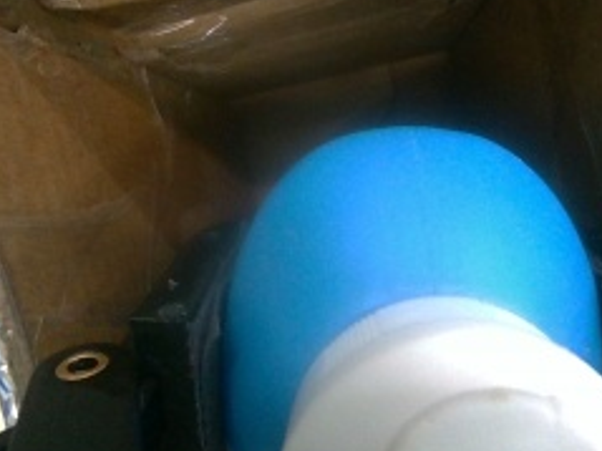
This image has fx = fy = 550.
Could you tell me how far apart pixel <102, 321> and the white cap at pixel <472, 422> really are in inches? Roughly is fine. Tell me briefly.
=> Close to 2 inches.
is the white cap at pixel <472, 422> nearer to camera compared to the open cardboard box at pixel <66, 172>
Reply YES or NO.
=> YES
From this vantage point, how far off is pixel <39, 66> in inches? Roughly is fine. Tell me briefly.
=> Its depth is about 4 inches.
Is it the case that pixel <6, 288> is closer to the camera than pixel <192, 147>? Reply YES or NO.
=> YES
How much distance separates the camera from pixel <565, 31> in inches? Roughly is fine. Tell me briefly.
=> Roughly 4 inches.
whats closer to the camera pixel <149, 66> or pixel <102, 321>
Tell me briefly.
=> That's pixel <102, 321>.
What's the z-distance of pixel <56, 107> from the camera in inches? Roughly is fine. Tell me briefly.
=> Somewhere near 4 inches.
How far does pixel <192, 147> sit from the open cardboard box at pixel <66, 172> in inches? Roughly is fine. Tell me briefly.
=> 3 inches
